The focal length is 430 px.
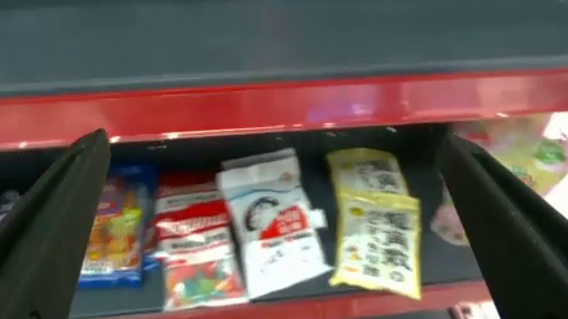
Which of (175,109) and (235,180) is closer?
(175,109)

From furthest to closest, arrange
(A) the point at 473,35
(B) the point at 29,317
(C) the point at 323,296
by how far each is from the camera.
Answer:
1. (C) the point at 323,296
2. (A) the point at 473,35
3. (B) the point at 29,317

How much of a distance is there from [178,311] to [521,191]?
0.582m

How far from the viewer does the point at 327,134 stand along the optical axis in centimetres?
80.2

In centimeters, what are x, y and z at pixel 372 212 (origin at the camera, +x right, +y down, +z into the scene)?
(14.8, 8.9, 73.4)

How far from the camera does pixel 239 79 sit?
0.338 metres

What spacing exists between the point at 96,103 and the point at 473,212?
28.6 cm

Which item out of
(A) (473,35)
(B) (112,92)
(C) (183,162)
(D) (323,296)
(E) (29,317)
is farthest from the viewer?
(C) (183,162)

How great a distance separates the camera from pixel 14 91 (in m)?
0.312

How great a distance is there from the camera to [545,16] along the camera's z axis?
434mm

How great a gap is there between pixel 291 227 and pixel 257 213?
5.8 centimetres

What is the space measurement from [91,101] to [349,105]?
0.204m

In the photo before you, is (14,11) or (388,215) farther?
(388,215)

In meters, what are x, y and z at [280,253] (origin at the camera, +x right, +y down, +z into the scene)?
(-0.006, 0.146, 0.658)

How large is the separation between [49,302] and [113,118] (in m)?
0.266

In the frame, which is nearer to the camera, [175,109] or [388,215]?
[175,109]

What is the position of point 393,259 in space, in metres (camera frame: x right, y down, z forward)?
(0.167, 0.156, 0.672)

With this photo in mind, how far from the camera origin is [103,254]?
2.046 feet

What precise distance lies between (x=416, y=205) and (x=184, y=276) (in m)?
0.408

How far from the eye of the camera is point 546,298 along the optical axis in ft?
0.281

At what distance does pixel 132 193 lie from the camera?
70.3 centimetres

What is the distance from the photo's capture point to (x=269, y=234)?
668 mm

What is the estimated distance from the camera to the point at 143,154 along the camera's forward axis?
0.761 metres
